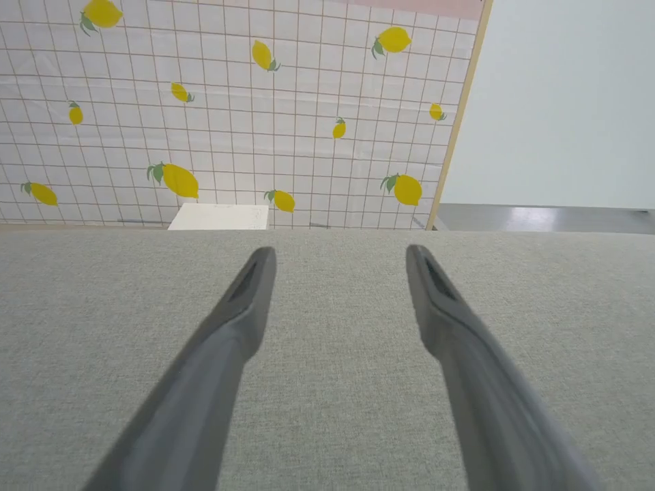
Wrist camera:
Point (0, 338) sits 0.228m from the camera.
The photo places point (488, 428) at a depth of 0.063m.
The depth of point (241, 28) exceeds that of point (28, 329) by 0.428m.
The range offset of point (616, 22) beyond point (611, 271) is 0.525m.
The range from the camera to point (355, 356) is 0.237m.
